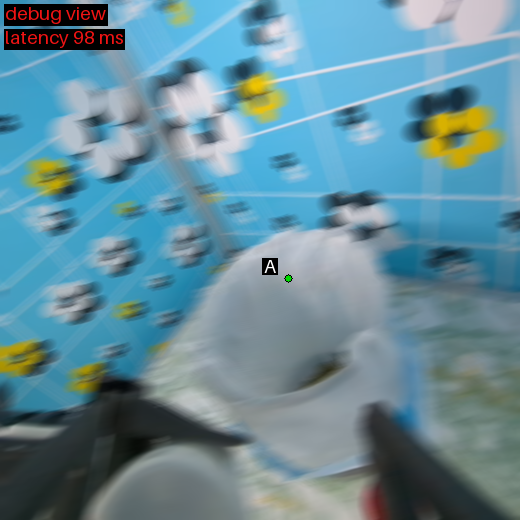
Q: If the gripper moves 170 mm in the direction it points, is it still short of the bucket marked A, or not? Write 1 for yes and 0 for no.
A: 1
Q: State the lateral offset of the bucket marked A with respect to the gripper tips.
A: Relative to the jaws, the side-to-side position of the bucket marked A is 94 mm right.
